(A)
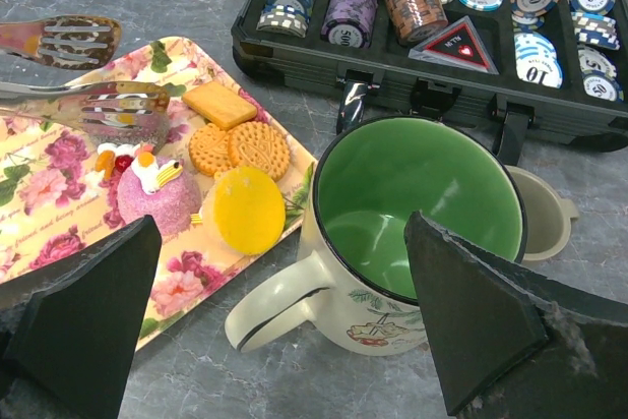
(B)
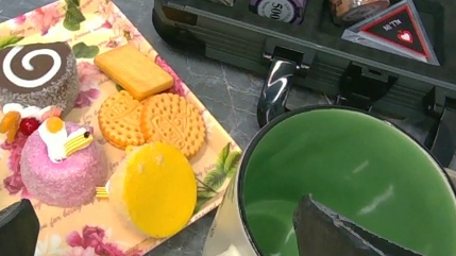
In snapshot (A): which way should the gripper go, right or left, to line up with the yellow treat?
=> left
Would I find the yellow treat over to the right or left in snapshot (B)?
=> left
